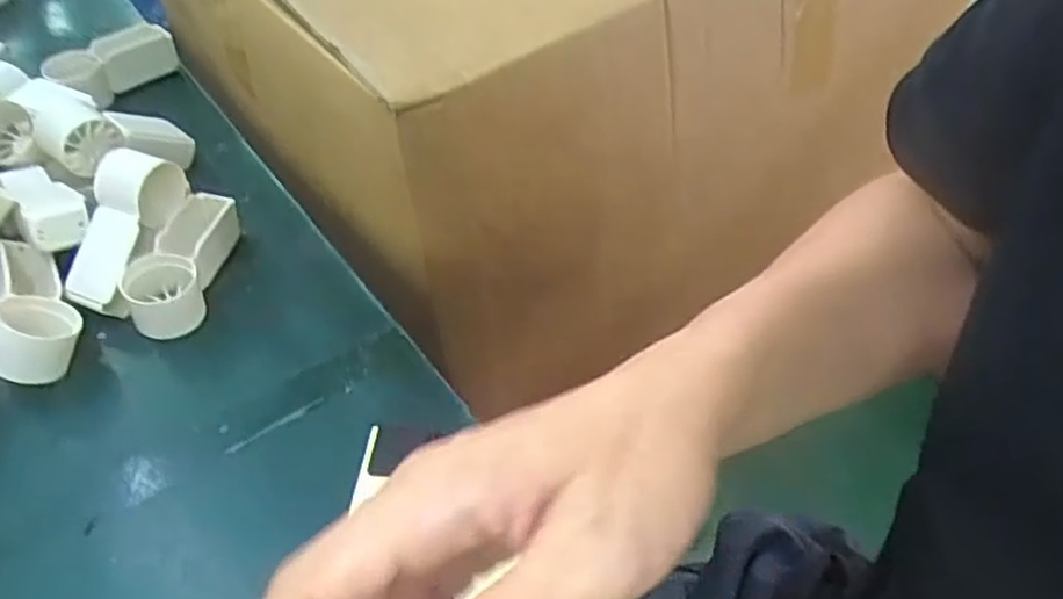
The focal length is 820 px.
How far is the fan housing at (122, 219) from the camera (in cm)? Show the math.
Edges: (155, 156), (93, 310)
Physical size ≈ 9.6 cm
Size in the image = √((155 − 93)² + (310 − 156)²) = 166 px
Distance from the camera = focal length × physical size / size in the image = 820 × 9.6 / 166 = 47.4 cm
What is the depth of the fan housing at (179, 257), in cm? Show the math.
Edges: (210, 193), (148, 338)
Physical size ≈ 9.3 cm
Size in the image = √((210 − 148)² + (338 − 193)²) = 158 px
Distance from the camera = focal length × physical size / size in the image = 820 × 9.3 / 158 = 48.3 cm
